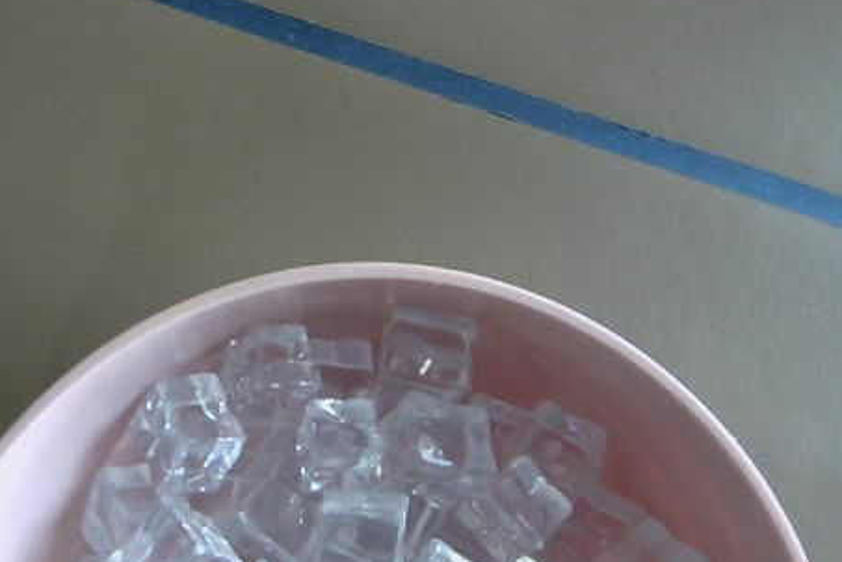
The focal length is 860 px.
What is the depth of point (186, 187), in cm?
28.8
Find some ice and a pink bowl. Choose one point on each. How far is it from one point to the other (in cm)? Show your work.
Ice: pixel (184, 425), depth ≈ 22.5 cm
Pink bowl: pixel (2, 559), depth ≈ 20.5 cm
Difference in the image plane ≈ 4.9 cm
Depth difference = 22.5 - 20.5 = 2.0 cm
Distance = √(difference in the image plane² + depth difference²) = √(4.9² + 2.0²) = 5.3 cm
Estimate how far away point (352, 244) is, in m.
0.287
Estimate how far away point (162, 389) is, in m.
0.226
